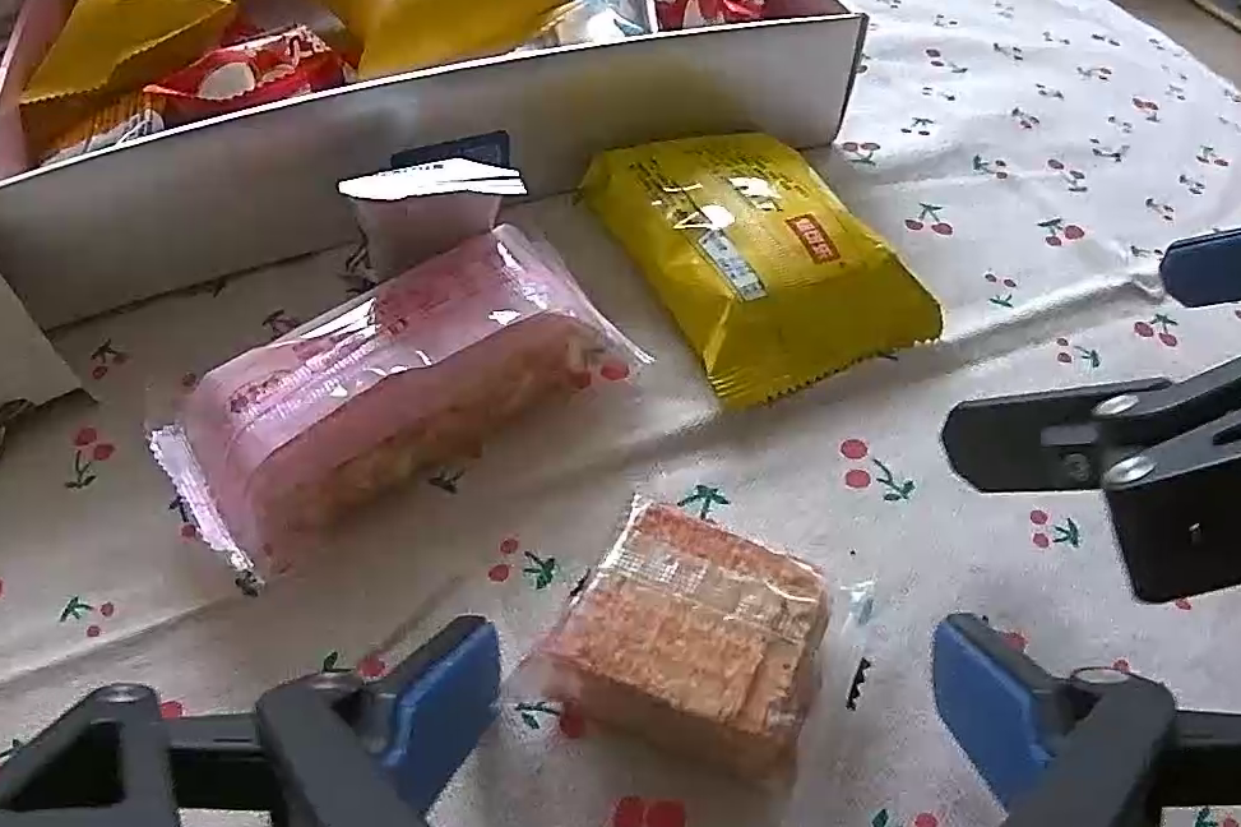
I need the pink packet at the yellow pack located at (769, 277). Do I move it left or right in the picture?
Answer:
right
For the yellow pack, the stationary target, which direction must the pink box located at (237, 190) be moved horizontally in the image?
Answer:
right
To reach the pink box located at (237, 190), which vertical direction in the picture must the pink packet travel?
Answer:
up
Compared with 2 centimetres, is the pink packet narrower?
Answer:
Nope.
